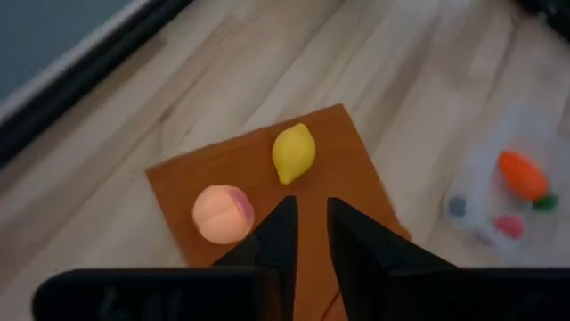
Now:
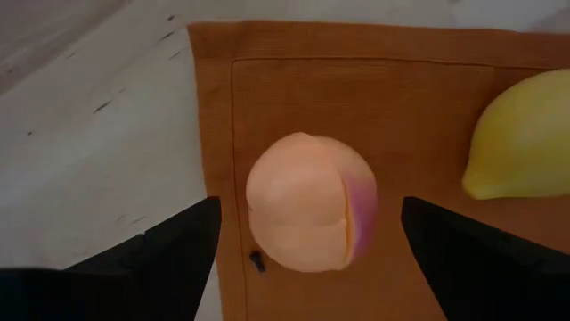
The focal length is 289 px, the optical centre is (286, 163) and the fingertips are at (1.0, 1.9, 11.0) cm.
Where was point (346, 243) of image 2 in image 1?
[240, 214]
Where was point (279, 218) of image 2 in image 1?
[208, 215]
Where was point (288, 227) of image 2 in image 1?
[212, 219]
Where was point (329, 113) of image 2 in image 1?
[215, 180]
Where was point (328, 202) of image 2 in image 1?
[225, 204]
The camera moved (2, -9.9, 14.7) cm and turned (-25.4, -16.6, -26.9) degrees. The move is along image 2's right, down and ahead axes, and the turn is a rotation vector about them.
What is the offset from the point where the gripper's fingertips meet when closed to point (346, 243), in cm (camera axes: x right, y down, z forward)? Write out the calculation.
In image 1: (240, 214)
Lens distortion: small
With the camera's turn undone = (240, 214) rotated by (25.4, 16.6, 26.9) degrees = (335, 80)
Parallax in y = 80 - 243 = -163 px
Pixels from centre = 80 - 163 = -83 px
Depth = (focal length × move down - pixels from centre × move ahead) / parallax = (289 × (-9.9) - (-83) × 14.7) / (-163) = (-2861.1 - (-1220.1)) / (-163) = -1641 / (-163) = 10.1 cm
Right of the camera = (x - centre x) × depth / focal length = (346 - 286) × 10.1 / 289 = 2.1 cm
Down from the camera = (y - centre y) × depth / focal length = (243 - 163) × 10.1 / 289 = 2.8 cm
Offset = (right, down, depth) - fingertips = (2.1, 2.8, 10.1) - (1.0, 1.9, 11.0) = (1.1, 0.9, -0.9) cm
If I closed now, would that point be between the fingertips? yes
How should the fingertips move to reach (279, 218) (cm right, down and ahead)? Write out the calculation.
In image 1: (208, 215)
Lens distortion: small
With the camera's turn undone = (208, 215) rotated by (25.4, 16.6, 26.9) degrees = (306, 67)
Parallax in y = 67 - 218 = -151 px
Pixels from centre = 67 - 163 = -96 px
Depth = (focal length × move down - pixels from centre × move ahead) / parallax = (289 × (-9.9) - (-96) × 14.7) / (-151) = (-2861.1 - (-1411.2)) / (-151) = -1449.9 / (-151) = 9.6 cm
Right of the camera = (x - centre x) × depth / focal length = (279 - 286) × 9.6 / 289 = -0.2 cm
Down from the camera = (y - centre y) × depth / focal length = (218 - 163) × 9.6 / 289 = 1.8 cm
Offset = (right, down, depth) - fingertips = (-0.2, 1.8, 9.6) - (1.0, 1.9, 11.0) = (-1.2, -0.1, -1.4) cm
If I closed now, would that point be between the fingertips? yes
